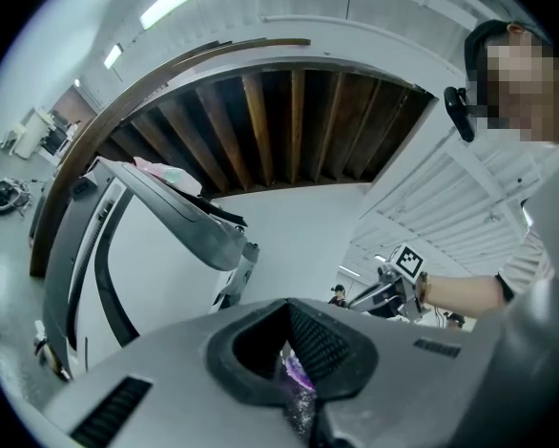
the spot at (202, 278) to the spot at (177, 163) dist (cm) ... 135
the spot at (399, 124) behind the spot at (202, 278) (depth) (cm) ... 58
camera range to the spot at (343, 250) (cm) ... 151
